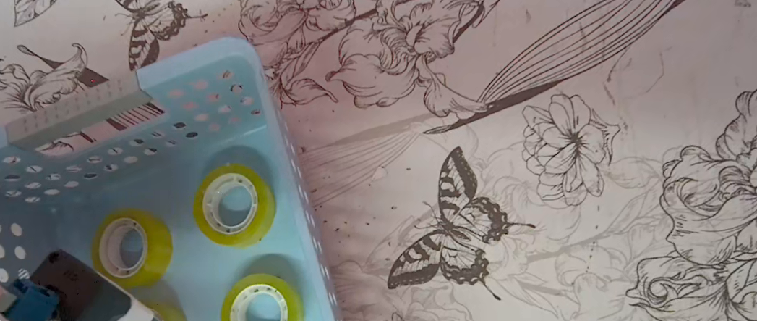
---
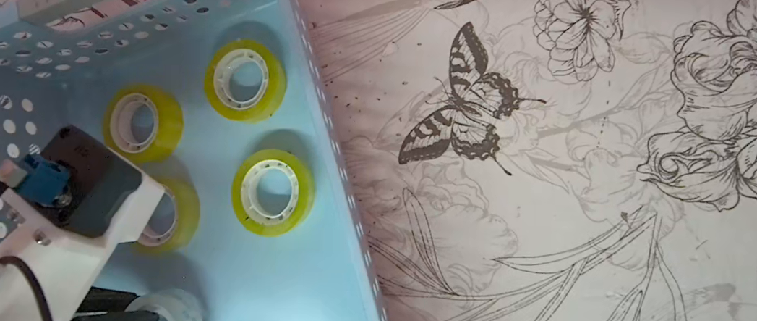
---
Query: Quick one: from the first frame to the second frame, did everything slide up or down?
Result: Up
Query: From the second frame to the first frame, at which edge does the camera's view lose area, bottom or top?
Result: Bottom
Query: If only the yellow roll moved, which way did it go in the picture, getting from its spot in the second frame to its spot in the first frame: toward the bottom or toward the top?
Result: Toward the bottom
